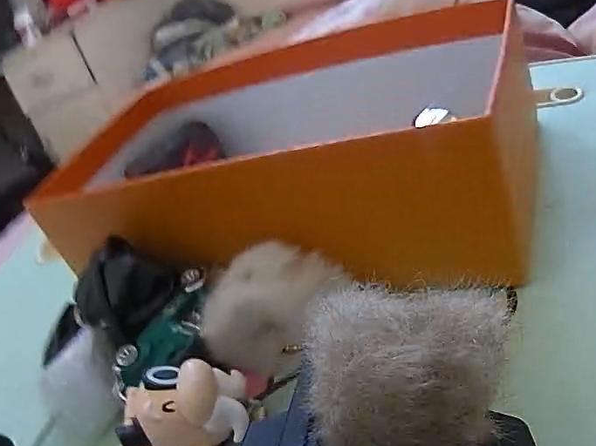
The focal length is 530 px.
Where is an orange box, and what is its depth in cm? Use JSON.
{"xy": [329, 167], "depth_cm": 18.7}
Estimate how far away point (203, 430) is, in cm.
16.8
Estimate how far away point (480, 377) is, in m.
0.085
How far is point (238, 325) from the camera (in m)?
0.204
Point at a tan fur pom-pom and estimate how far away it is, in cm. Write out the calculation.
Position in the image: (407, 368)
Edge pixels: (311, 388), (498, 388)
Apparent size = 498 - 311 = 187 px
Actual size ≈ 3.2 cm
Distance = focal length × actual size / apparent size = 530 × 3.2 / 187 = 9.1 cm
